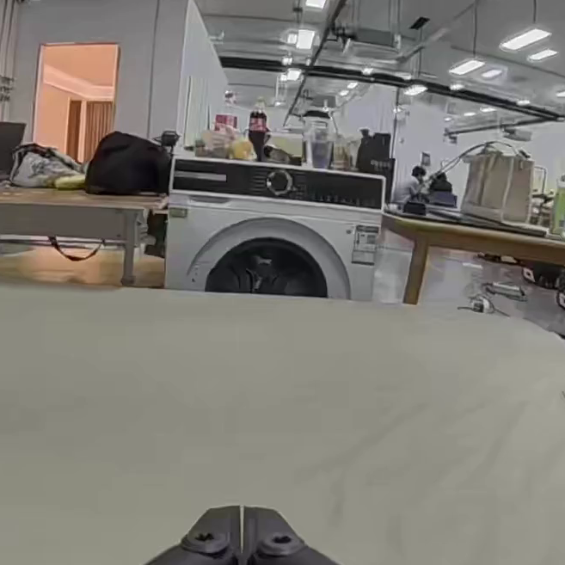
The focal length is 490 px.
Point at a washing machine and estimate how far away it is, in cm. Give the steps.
Location: (253, 227)
Opposite edges: (168, 222), (379, 235)
Apparent span = √((379 − 168)² + (235 − 222)²) = 211 px
Physical span ≈ 57.8 cm
Depth = focal length × physical span ÷ apparent span = 490 × 57.8 ÷ 211 = 134.2 cm
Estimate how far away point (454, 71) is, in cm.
713.0
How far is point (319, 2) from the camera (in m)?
6.314
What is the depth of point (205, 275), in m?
1.355
